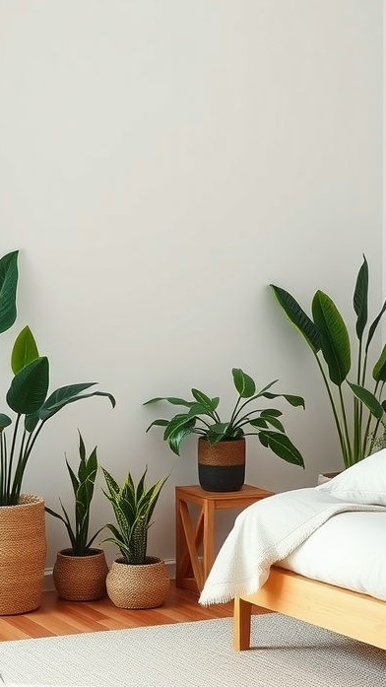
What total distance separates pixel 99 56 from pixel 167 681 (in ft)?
8.26

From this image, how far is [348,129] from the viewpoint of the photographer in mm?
5571

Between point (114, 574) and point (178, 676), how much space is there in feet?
3.05

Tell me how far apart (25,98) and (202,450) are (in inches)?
61.4

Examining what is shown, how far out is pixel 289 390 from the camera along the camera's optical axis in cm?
549

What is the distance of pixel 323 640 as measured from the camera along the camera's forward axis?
13.9 ft

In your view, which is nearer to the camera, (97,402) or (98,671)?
(98,671)

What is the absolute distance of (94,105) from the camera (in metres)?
5.00

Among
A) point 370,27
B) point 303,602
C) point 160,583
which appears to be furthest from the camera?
point 370,27

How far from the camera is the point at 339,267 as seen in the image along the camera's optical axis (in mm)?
5577

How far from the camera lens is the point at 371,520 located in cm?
372

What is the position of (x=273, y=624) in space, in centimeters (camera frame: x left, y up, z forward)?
(-29, -100, 446)

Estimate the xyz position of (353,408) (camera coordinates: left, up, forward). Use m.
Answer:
(-0.72, -0.29, 5.61)

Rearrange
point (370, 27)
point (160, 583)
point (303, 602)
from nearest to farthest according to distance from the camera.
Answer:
point (303, 602)
point (160, 583)
point (370, 27)

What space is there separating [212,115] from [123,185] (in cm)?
52

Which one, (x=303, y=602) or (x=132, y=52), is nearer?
(x=303, y=602)

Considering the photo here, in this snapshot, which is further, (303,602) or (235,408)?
(235,408)

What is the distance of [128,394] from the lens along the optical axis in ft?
16.7

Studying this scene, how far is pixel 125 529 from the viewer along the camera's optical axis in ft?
15.5

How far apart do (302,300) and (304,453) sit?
2.24ft

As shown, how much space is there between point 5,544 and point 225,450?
95 cm

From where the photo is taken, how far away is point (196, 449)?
207 inches

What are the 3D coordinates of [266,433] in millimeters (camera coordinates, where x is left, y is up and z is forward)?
(-297, -363, 5037)
